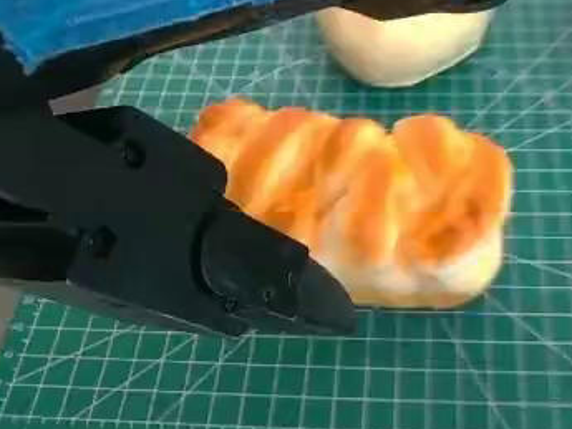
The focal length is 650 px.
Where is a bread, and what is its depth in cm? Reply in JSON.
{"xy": [402, 52], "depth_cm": 25.1}
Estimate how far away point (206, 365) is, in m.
0.21
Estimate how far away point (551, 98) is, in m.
0.27
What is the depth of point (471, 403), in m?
0.20
